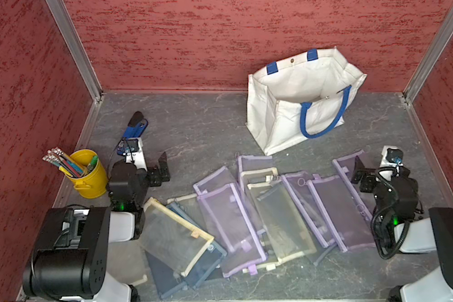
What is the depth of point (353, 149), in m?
1.075
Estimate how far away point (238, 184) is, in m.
0.948
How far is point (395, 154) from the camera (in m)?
0.787
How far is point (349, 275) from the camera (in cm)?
83.4
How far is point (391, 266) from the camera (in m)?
0.850
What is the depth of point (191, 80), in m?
1.221
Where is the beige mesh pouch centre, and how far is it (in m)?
(288, 236), 0.850 m
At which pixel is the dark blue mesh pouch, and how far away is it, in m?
(169, 283), 0.806 m
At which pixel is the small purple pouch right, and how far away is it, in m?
(344, 165), 1.022 m
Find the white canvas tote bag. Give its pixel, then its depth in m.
(308, 94), 1.144 m
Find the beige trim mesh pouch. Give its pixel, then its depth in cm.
(177, 243), 88.4 cm
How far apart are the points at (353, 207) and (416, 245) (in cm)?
31.7
